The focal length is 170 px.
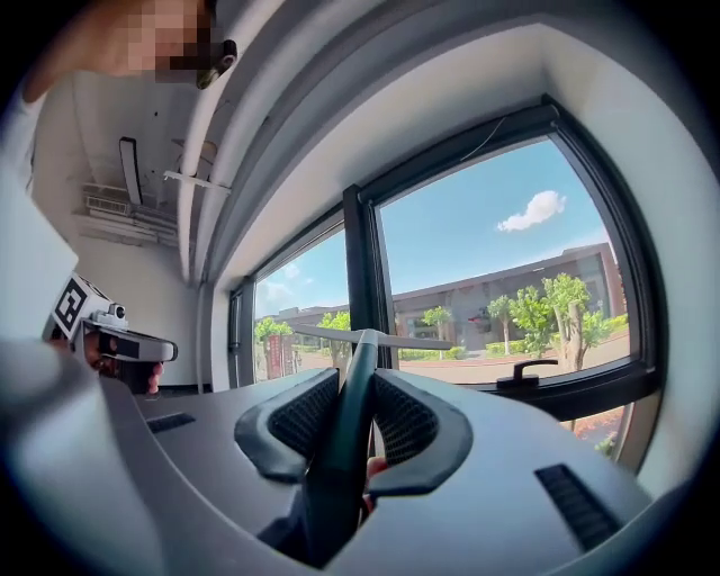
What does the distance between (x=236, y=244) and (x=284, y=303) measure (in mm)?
602

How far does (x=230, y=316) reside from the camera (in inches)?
90.42

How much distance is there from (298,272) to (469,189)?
1086 mm

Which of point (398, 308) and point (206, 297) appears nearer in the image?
point (398, 308)

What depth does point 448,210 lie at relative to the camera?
55.2 centimetres

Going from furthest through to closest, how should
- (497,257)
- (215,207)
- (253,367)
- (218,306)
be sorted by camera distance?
(218,306) → (253,367) → (215,207) → (497,257)

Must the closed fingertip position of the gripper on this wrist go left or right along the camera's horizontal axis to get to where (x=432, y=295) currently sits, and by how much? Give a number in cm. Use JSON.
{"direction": "right", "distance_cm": 27.4}

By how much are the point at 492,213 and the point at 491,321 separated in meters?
0.35

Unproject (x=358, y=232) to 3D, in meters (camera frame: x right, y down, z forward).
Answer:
(0.009, -0.213, 0.667)

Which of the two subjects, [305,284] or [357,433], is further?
[305,284]

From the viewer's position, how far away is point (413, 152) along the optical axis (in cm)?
56.4

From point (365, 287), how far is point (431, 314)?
0.25 metres

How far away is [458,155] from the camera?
44.1cm

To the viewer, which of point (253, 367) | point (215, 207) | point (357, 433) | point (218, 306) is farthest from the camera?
point (218, 306)

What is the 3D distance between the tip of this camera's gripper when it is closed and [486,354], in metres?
0.52

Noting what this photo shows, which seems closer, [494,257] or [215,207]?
[494,257]

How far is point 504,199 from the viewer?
42.2 cm

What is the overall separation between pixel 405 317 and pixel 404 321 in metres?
0.01

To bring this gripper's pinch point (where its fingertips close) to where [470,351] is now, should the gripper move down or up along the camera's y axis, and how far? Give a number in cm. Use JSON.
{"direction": "down", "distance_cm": 14.9}

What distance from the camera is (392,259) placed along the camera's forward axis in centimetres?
68.2

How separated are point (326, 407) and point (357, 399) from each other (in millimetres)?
19

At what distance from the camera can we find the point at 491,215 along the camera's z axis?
1.492 ft

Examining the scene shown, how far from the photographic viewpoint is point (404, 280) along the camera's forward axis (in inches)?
25.03

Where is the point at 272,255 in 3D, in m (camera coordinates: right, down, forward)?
(-0.720, -0.252, 1.374)

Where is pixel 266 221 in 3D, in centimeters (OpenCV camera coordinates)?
(-54.2, -38.7, 92.0)

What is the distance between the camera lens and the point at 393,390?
0.08 m

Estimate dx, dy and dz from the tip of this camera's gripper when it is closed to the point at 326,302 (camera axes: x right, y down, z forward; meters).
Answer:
(-0.153, 0.040, 0.807)
